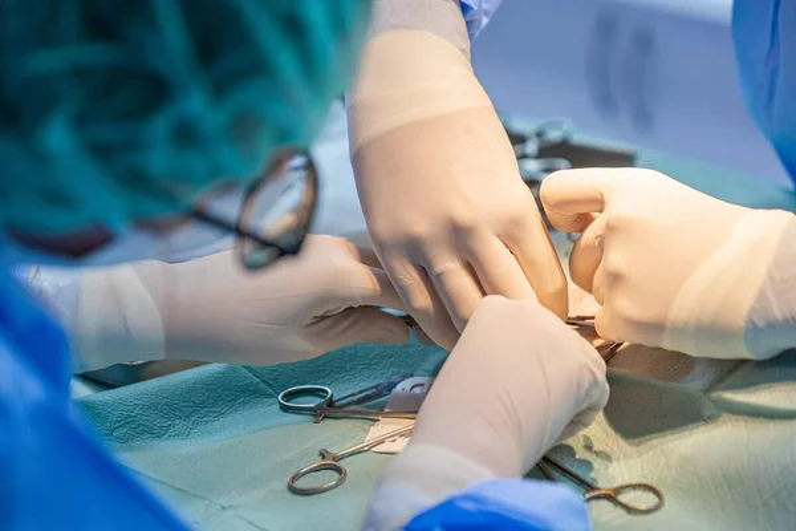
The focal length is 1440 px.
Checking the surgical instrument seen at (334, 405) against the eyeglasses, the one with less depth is the eyeglasses.
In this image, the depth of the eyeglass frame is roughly 689 mm.
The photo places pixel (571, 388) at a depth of 832 mm.
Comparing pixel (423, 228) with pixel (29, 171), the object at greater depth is pixel (423, 228).
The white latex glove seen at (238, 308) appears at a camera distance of 975 mm.
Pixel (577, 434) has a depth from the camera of 897 mm.
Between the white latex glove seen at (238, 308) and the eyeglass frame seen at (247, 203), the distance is 294 mm.
